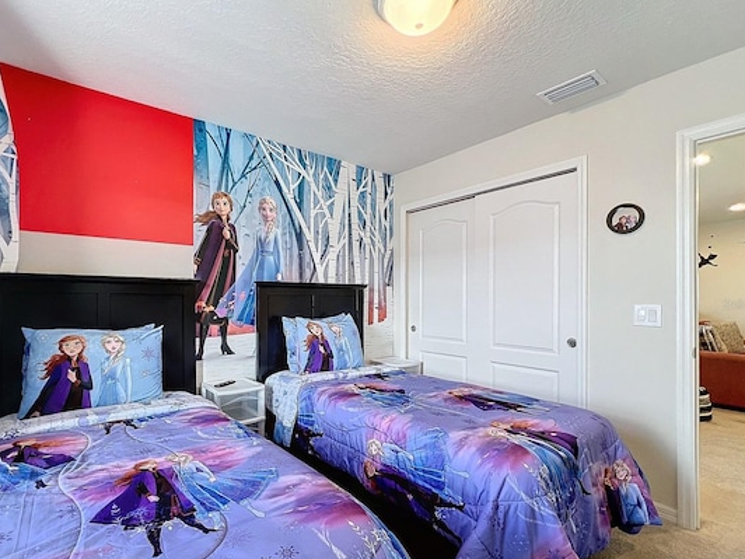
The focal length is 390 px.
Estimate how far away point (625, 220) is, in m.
2.26
